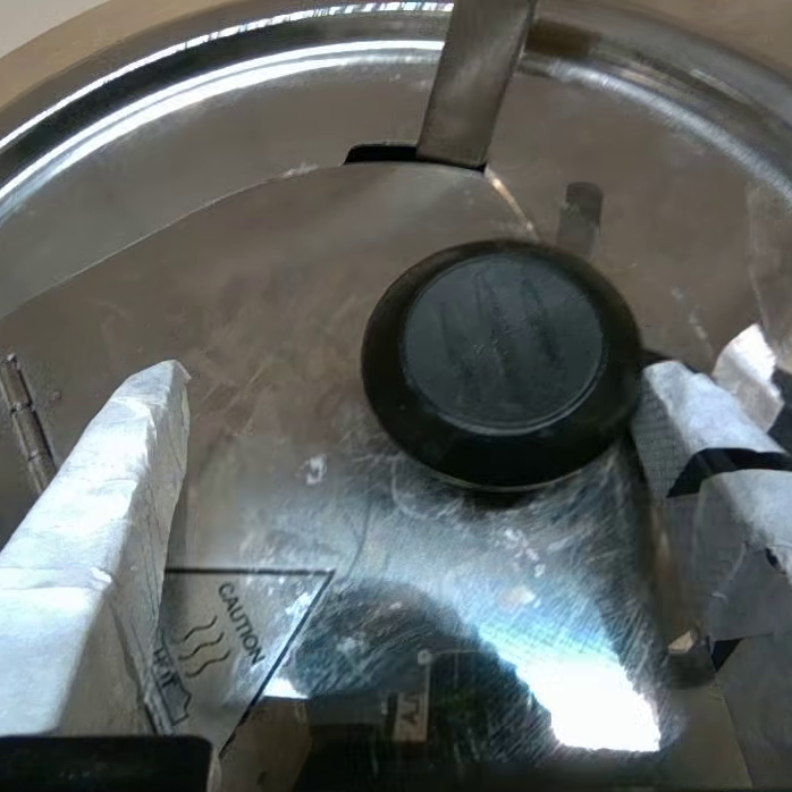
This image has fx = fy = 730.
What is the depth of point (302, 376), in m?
0.138
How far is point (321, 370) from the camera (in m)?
0.138
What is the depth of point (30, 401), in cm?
13.8
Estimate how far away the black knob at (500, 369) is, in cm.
11.8
